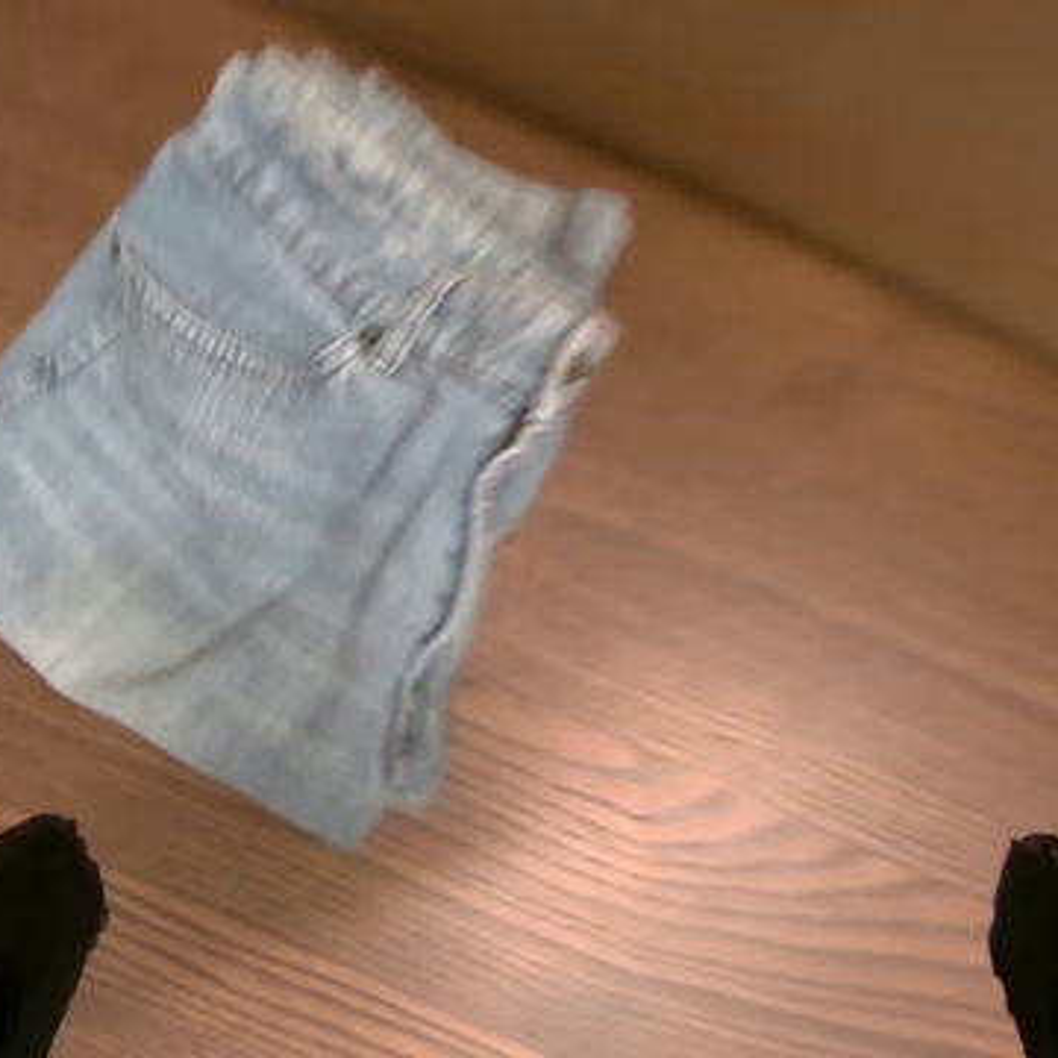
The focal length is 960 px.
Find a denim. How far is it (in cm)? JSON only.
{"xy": [221, 486], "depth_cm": 36.1}
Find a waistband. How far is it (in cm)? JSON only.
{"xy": [404, 218], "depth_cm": 37.6}
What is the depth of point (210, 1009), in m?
0.36
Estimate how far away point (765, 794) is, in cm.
40.1
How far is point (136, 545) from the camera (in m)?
0.37
